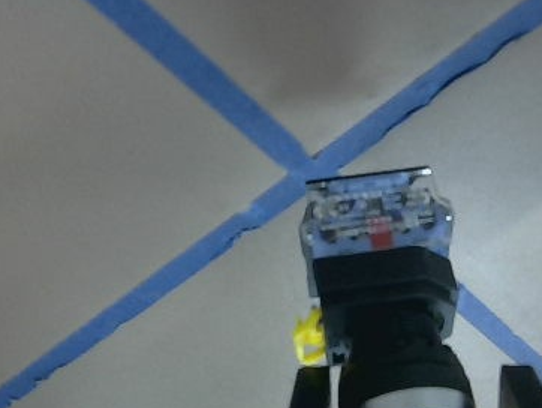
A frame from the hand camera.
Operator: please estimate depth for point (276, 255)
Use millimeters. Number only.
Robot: 230
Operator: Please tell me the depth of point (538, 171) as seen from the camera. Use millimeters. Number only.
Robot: 211
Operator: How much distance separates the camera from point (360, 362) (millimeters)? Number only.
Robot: 138
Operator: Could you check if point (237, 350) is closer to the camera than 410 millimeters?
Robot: Yes
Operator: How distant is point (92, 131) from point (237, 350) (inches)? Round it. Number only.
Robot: 4
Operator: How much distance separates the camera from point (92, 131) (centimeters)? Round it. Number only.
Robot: 19
